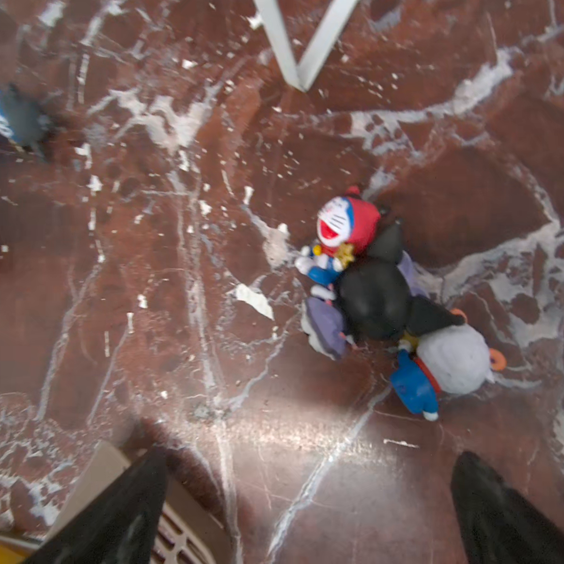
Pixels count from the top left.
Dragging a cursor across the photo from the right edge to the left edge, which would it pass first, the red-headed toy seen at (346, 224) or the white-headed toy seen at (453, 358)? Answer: the white-headed toy
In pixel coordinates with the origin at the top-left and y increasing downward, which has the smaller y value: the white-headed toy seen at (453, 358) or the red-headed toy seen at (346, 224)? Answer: the red-headed toy
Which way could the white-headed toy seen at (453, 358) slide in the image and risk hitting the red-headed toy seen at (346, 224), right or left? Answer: left
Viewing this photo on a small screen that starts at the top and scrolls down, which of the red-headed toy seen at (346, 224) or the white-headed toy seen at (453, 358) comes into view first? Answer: the red-headed toy
